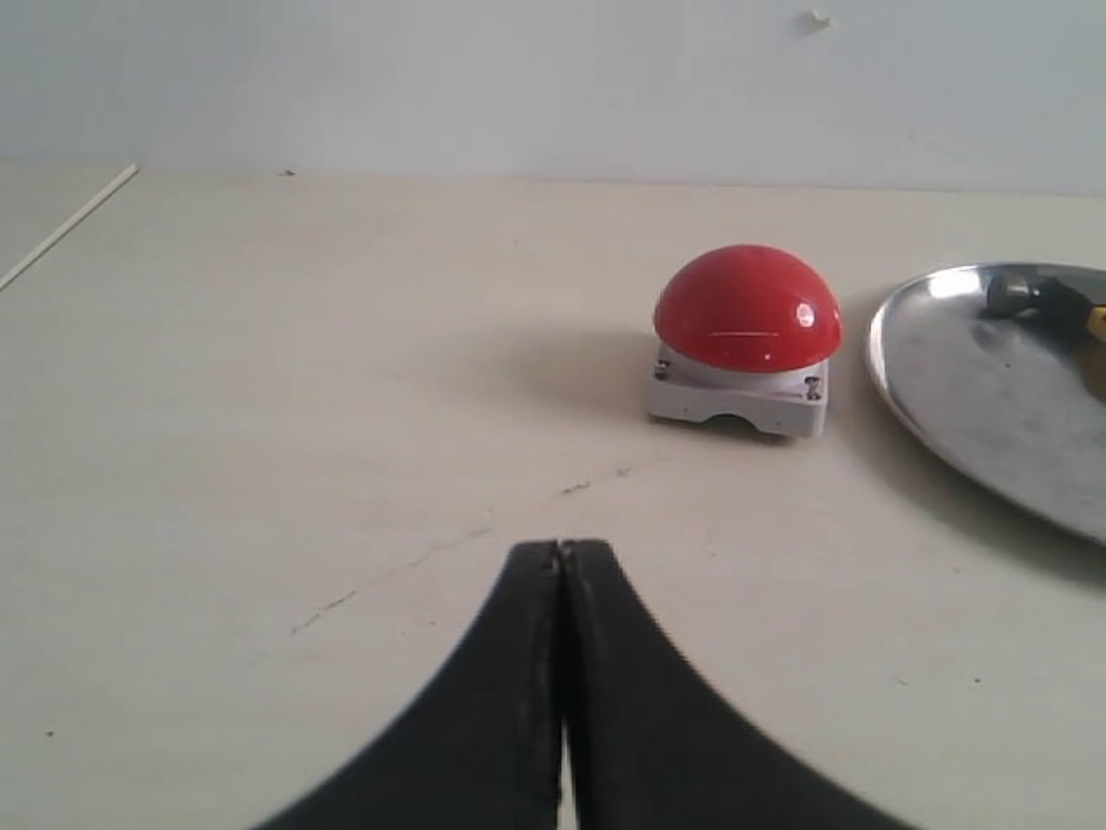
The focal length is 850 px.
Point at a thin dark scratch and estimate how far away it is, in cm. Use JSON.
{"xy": [324, 611], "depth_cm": 32.2}
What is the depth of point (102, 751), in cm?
27.7
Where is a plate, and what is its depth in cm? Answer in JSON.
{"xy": [985, 391], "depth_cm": 43.4}
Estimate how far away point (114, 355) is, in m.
0.462
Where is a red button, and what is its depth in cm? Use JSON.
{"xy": [747, 310], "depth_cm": 34.8}
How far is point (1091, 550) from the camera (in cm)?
35.2
